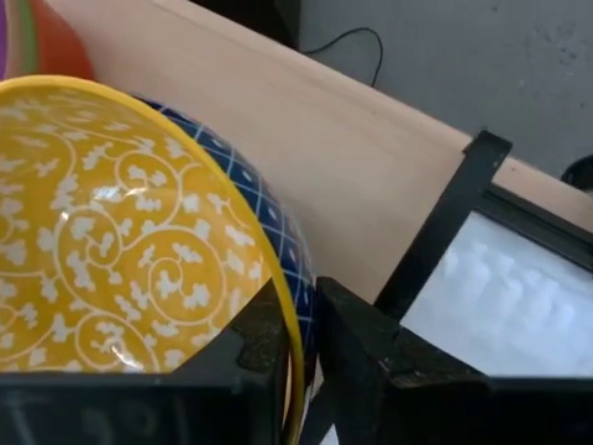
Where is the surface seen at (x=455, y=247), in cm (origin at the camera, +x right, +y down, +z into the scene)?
(12.3, 2.0, 32.2)

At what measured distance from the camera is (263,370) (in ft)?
0.20

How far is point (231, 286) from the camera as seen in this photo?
13.3 centimetres

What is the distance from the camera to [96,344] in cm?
14.1

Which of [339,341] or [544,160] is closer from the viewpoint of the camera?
[339,341]

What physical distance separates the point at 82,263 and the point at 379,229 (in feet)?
0.40

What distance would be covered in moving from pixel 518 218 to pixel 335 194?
17.3 centimetres

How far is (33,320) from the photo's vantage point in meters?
0.14

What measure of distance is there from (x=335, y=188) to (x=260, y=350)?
0.408ft

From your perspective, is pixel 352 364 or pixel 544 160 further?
pixel 544 160

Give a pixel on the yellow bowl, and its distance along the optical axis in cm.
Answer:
(89,249), 14.1 cm

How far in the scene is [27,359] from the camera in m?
0.13

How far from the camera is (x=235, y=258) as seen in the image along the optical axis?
13.1cm

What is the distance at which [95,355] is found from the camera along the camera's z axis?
0.14m

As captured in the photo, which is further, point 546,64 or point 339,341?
point 546,64

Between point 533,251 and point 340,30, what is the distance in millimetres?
1054

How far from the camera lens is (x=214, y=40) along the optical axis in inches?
7.81

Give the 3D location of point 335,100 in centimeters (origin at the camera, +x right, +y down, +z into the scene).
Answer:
(1.7, -5.6, 18.6)
